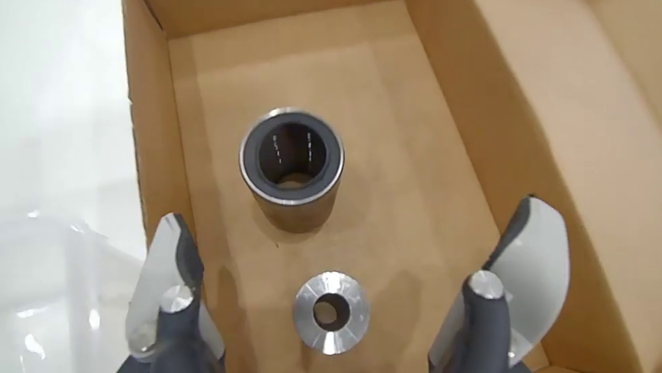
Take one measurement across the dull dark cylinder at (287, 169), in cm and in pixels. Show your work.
Real size ≈ 4.9 cm
Edge pixels: (239, 156), (338, 183)
Size in pixels = √((338 - 239)² + (183 - 156)²) = 103 px
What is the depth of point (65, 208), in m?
0.214
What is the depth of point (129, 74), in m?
0.170
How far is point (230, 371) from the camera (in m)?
0.189
